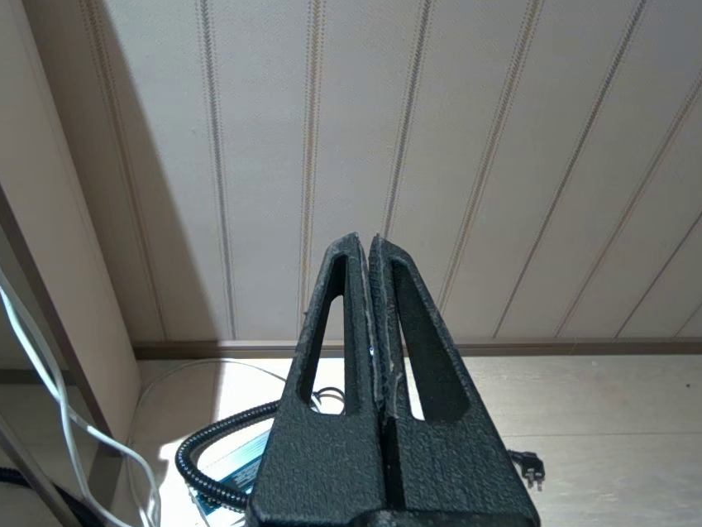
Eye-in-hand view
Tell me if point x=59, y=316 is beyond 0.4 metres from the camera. Yes
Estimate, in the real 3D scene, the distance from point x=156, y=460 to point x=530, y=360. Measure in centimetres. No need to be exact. 66
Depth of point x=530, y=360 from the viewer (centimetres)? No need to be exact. 97
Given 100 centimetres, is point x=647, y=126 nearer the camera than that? Yes
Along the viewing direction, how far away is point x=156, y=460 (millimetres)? 823
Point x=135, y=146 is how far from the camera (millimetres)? 672
